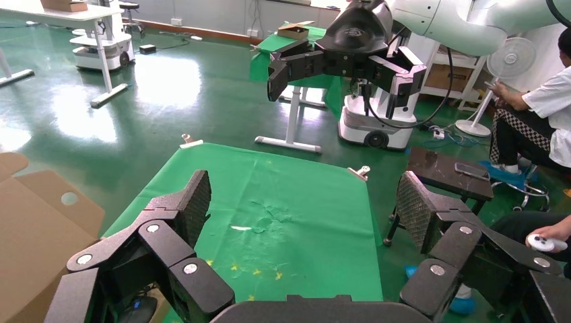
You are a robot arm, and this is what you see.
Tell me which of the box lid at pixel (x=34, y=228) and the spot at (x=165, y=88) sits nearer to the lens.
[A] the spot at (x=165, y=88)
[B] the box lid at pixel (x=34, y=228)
[B]

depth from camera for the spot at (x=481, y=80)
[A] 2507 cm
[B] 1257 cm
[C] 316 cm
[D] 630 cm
[C]

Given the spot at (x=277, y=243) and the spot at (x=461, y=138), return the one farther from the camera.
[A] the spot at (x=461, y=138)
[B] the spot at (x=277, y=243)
[A]

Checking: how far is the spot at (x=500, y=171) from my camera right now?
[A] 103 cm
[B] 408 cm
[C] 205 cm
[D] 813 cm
[C]

